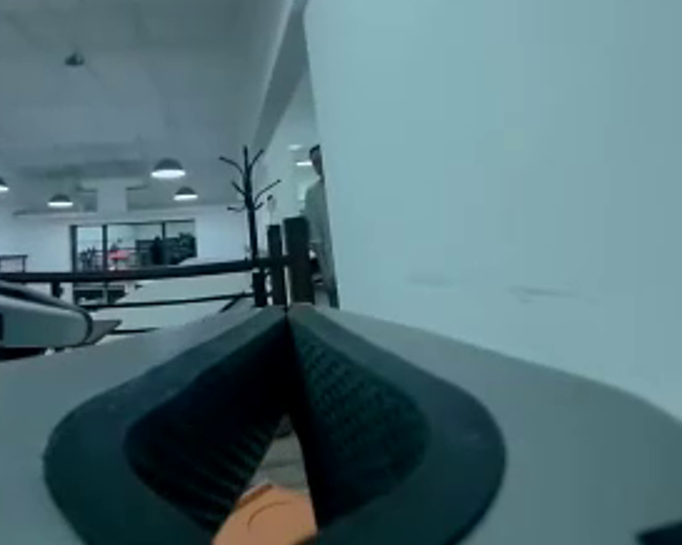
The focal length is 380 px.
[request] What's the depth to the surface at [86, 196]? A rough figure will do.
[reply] I'd estimate 483 centimeters.
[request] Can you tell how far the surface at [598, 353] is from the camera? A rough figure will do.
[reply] Close to 46 centimeters.
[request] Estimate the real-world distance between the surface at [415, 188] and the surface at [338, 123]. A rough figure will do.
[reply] The distance is about 54 centimeters.
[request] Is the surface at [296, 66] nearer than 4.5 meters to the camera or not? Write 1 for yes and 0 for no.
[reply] 1
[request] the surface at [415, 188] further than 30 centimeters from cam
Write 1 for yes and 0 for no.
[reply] 1
